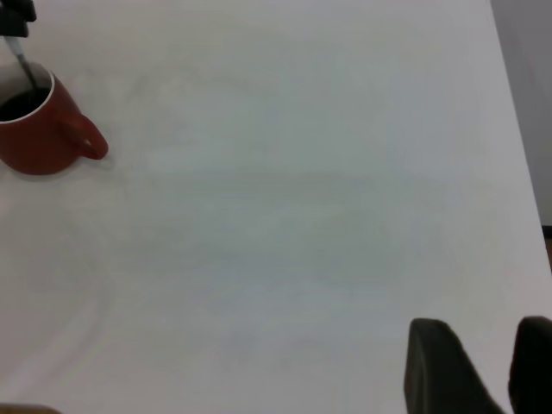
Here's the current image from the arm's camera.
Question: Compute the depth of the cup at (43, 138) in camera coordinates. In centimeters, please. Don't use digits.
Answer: Fifty-two centimetres

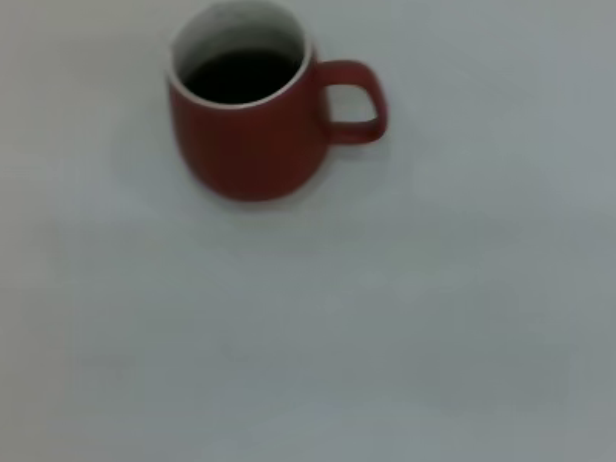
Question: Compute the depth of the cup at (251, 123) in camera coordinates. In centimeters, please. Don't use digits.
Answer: Fifty-one centimetres

